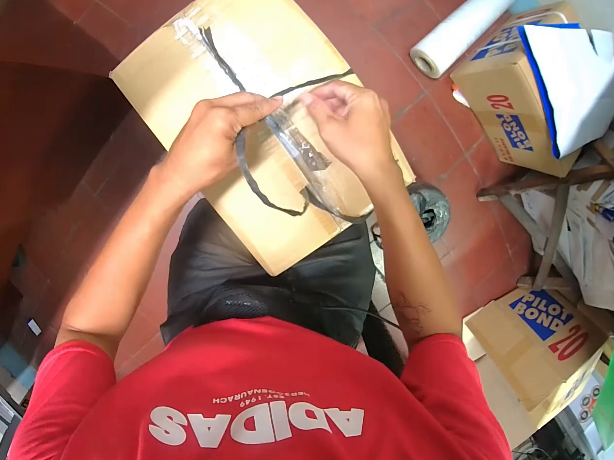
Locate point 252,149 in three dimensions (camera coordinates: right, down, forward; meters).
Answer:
(-0.077, -0.118, 0.418)

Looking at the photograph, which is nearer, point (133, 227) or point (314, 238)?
point (133, 227)

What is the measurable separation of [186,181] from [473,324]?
99.8cm

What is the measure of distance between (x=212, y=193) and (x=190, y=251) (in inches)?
5.49

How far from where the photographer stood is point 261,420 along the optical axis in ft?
0.666

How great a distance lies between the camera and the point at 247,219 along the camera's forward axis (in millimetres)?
453

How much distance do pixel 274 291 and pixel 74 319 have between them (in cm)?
29.5

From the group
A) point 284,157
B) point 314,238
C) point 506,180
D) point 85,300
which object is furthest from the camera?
point 506,180

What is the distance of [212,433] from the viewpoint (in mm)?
189

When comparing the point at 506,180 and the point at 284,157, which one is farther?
the point at 506,180

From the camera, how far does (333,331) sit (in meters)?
0.485

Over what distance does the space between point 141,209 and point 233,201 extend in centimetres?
19.0

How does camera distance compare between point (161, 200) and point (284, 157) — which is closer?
point (161, 200)

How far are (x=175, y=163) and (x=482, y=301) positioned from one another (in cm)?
105.1

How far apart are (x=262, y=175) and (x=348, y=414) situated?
0.336 metres

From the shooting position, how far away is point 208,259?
51.2 cm

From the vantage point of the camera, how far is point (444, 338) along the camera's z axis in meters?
0.299

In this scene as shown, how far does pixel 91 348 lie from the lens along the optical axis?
8.71 inches

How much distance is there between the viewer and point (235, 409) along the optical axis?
0.221 meters

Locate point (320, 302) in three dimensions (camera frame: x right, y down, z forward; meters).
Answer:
(0.024, 0.122, 0.490)

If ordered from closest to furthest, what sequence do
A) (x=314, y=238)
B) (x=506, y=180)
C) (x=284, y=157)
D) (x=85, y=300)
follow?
1. (x=85, y=300)
2. (x=284, y=157)
3. (x=314, y=238)
4. (x=506, y=180)

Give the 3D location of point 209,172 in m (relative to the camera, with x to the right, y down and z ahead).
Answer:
(-0.094, -0.058, 0.276)

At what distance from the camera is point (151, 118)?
387 millimetres
